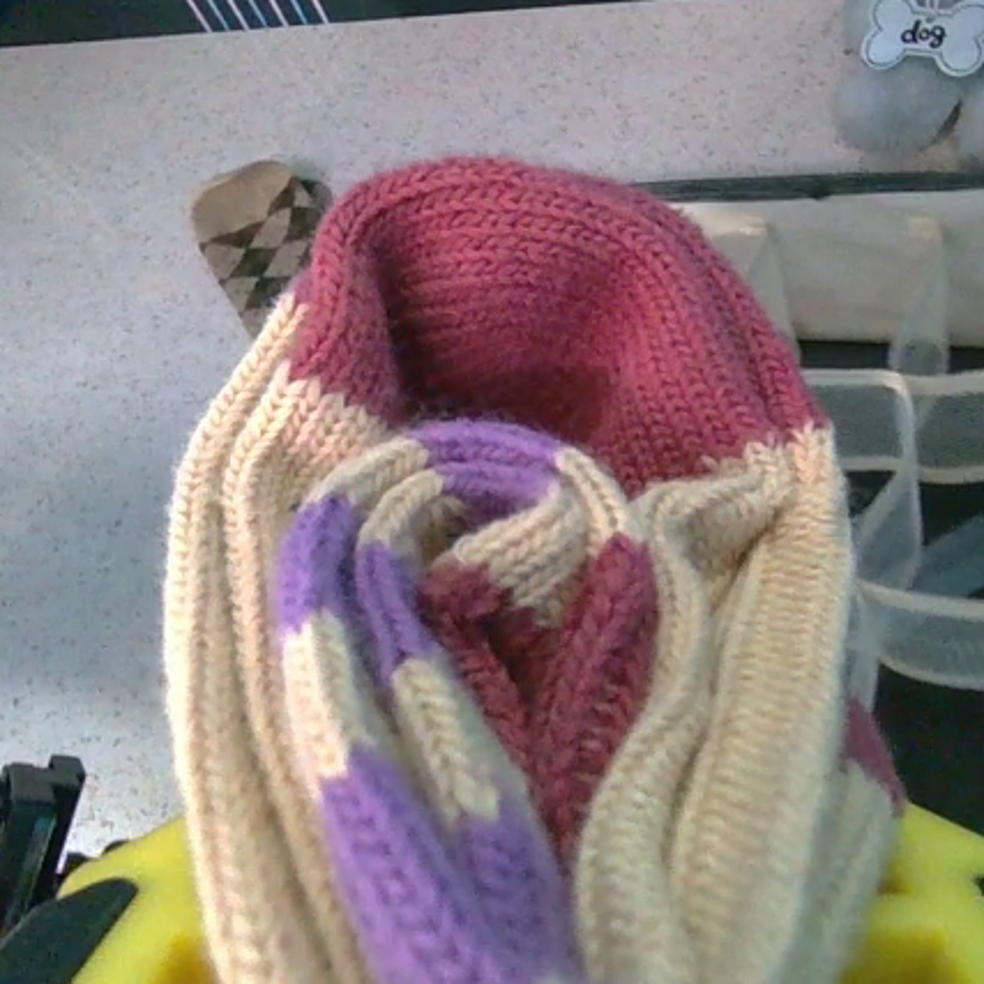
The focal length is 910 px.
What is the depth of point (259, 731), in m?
0.061
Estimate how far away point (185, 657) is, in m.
0.064
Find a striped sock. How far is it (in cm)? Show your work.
Position in the image: (515, 570)
Edge pixels: (169, 570), (849, 570)
Size in pixels = 849 - 169 = 680 px
True size ≈ 5.2 cm
Depth = focal length × true size / size in pixels = 910 × 5.2 / 680 = 7.0 cm
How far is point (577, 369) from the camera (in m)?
0.090
